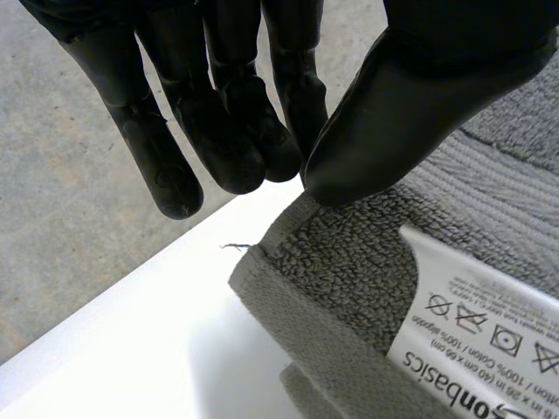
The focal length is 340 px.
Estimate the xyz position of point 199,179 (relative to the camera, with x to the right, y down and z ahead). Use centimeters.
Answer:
(-11.7, -4.8, 49.6)

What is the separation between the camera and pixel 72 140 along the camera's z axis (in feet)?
1.393

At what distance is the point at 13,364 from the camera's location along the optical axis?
39.2 centimetres

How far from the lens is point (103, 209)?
0.447 m

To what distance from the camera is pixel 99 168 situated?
0.440 metres

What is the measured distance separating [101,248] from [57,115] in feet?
0.570

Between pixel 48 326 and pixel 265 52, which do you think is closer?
pixel 48 326

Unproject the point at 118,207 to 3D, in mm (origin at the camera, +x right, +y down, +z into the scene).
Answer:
(-215, -7, 454)

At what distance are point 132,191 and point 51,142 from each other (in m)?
0.108

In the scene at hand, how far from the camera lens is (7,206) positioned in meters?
0.403

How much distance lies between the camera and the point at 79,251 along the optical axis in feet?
1.442

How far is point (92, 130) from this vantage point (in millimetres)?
433

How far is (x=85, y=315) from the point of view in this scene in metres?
0.409

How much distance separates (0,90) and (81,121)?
0.279ft

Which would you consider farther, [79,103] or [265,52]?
[265,52]

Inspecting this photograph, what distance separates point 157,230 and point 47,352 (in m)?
0.186

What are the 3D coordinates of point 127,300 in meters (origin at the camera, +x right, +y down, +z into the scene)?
(-0.171, 0.099, 0.380)

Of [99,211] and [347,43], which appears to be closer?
[99,211]

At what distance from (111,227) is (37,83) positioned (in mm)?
192

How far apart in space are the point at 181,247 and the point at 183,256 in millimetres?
38

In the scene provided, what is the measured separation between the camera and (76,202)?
1.421 feet
